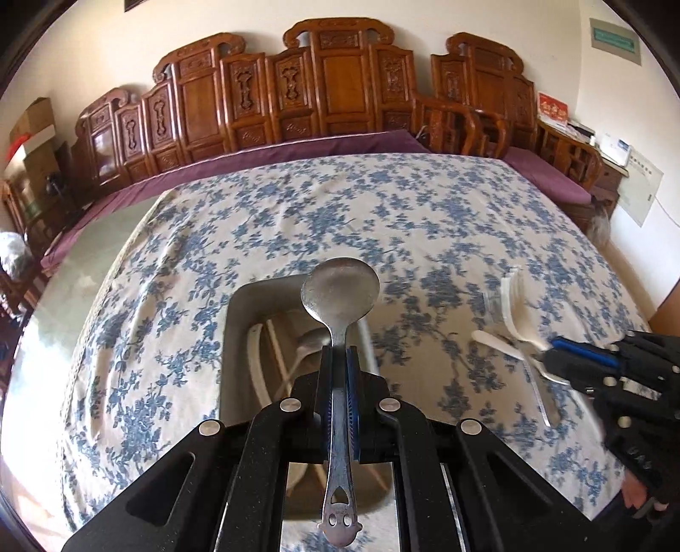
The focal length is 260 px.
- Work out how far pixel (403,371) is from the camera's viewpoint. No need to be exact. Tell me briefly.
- I'd say 24 cm.
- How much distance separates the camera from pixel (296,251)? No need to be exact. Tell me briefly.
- Looks like 36 cm.
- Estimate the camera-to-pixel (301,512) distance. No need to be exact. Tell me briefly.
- I'd estimate 15 cm.
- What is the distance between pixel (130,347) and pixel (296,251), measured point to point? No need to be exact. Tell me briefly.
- That's roughly 27 cm.
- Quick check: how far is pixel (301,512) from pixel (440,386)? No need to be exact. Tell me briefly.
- Straight line: 17 cm.
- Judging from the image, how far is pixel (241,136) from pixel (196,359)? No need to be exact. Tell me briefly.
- It's about 118 cm.
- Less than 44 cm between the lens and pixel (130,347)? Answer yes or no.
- yes
